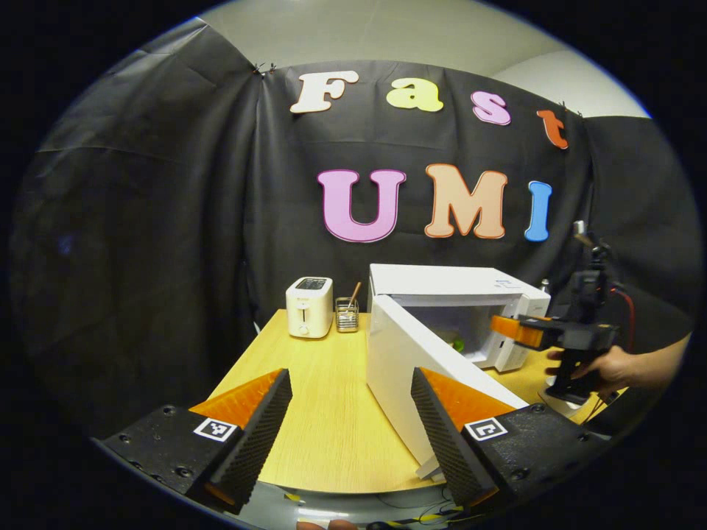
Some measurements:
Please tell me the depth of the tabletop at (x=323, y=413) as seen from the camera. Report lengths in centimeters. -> 35.3 cm
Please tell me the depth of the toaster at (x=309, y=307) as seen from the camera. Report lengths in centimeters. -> 61.2 cm
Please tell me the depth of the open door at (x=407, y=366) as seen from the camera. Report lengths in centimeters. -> 26.1 cm
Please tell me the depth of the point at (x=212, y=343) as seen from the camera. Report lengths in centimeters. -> 66.1 cm
